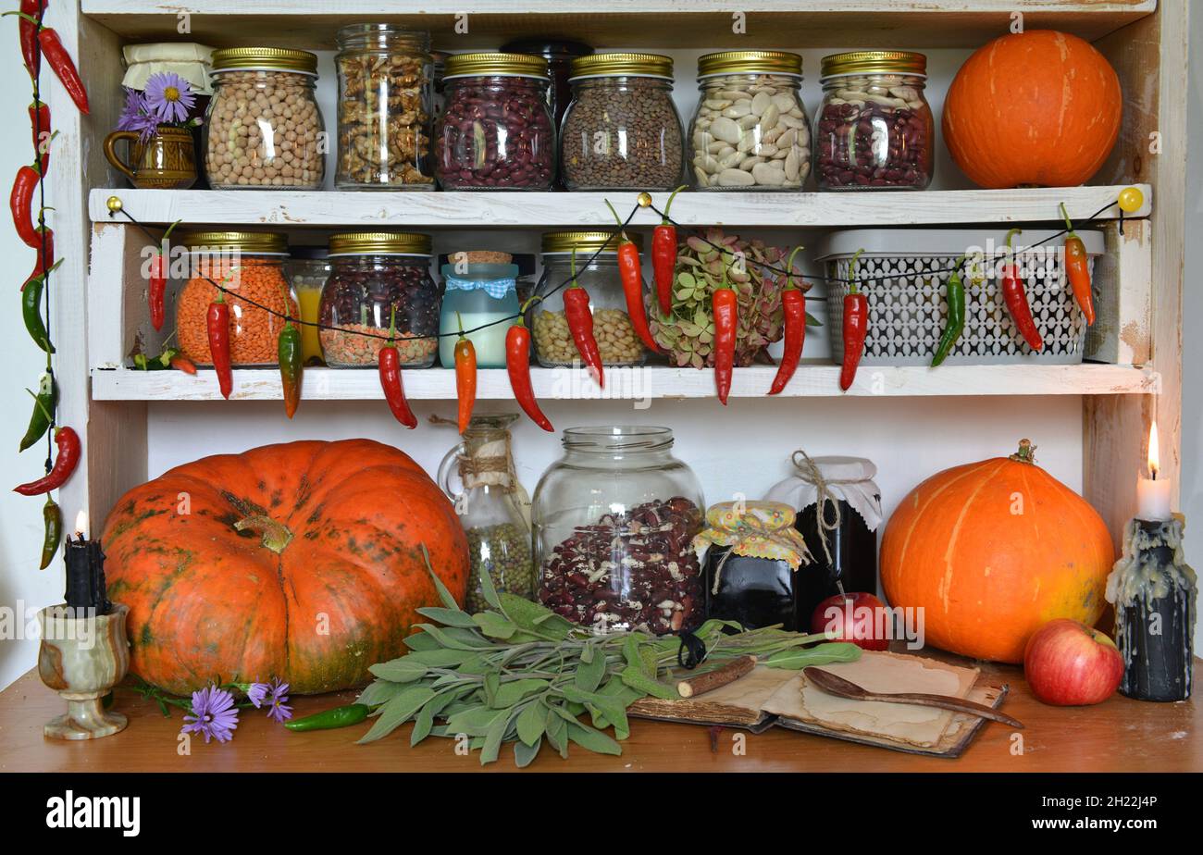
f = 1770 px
What's the spatial distance between the round orange pumpkin at (279, 565) and the wooden spoon at (903, 697), in m? Tell me briefly. Somewhere around 0.47 meters.
Between the two, the dried sage bunch at (546, 676) and the round orange pumpkin at (279, 565), which is the larger? Tell me briefly. The dried sage bunch, I'd say.
